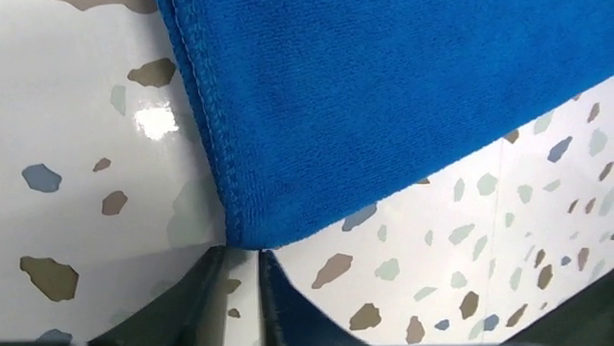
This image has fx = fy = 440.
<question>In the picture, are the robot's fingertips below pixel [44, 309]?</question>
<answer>no</answer>
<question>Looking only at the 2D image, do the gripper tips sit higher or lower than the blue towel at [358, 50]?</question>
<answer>lower</answer>
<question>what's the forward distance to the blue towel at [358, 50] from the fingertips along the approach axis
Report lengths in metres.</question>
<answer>0.038 metres</answer>
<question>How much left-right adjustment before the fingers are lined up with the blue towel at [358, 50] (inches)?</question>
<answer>1.5 inches right</answer>
